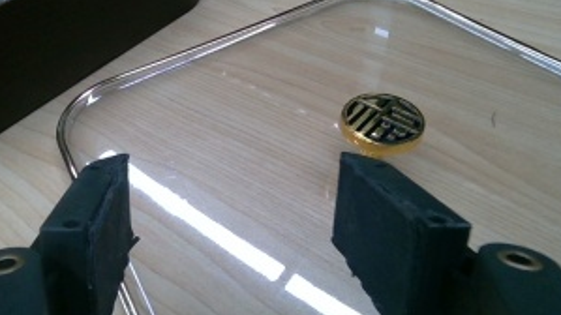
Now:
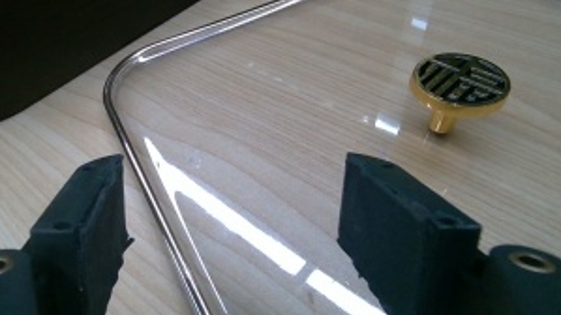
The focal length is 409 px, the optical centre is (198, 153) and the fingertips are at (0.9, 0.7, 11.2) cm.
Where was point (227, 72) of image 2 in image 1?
[177, 106]
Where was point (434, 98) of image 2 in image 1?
[359, 137]
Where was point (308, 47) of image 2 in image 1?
[255, 82]
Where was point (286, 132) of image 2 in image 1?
[230, 166]
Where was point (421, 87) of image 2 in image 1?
[348, 126]
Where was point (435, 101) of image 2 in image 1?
[359, 140]
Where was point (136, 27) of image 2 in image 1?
[90, 62]
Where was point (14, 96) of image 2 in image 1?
out of view
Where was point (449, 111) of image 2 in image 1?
[372, 149]
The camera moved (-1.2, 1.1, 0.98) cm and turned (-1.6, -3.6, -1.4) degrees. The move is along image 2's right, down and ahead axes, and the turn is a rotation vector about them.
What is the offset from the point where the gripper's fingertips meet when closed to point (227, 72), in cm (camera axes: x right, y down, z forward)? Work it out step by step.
Same point in image 1: (177, 106)
Lens distortion: small
Without the rotation = (177, 106) rotated by (1.6, 3.6, 1.4) degrees = (204, 94)
Disparity in x = 204 - 227 = -23 px
Pixels from centre = 204 - 198 = 6 px
Depth = (focal length · move right - pixels from centre · move ahead) / disparity = (409 · (-1.2) - 6 · 0.98) / (-23) = (-490.8 - 5.88) / (-23) = -496.68 / (-23) = 21.6 cm
Right of the camera = (x - centre x) · depth / focal length = (227 - 198) · 21.6 / 409 = 1.5 cm
Down from the camera = (y - centre y) · depth / focal length = (72 - 153) · 21.6 / 409 = -4.3 cm
Offset = (right, down, depth) - fingertips = (1.5, -4.3, 21.6) - (0.9, 0.7, 11.2) = (0.6, -5.0, 10.4) cm
Between the fingers? no
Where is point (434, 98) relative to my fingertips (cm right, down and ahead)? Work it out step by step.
Same point in image 1: (359, 137)
Lens distortion: small
Without the rotation = (359, 137) rotated by (1.6, 3.6, 1.4) degrees = (390, 129)
Disparity in x = 390 - 434 = -44 px
Pixels from centre = 390 - 198 = 192 px
Depth = (focal length · move right - pixels from centre · move ahead) / disparity = (409 · (-1.2) - 192 · 0.98) / (-44) = (-490.8 - 188.16) / (-44) = -678.96 / (-44) = 15.4 cm
Right of the camera = (x - centre x) · depth / focal length = (434 - 198) · 15.4 / 409 = 8.9 cm
Down from the camera = (y - centre y) · depth / focal length = (98 - 153) · 15.4 / 409 = -2.1 cm
Offset = (right, down, depth) - fingertips = (8.9, -2.1, 15.4) - (0.9, 0.7, 11.2) = (8.0, -2.8, 4.2) cm
Between the fingers? no
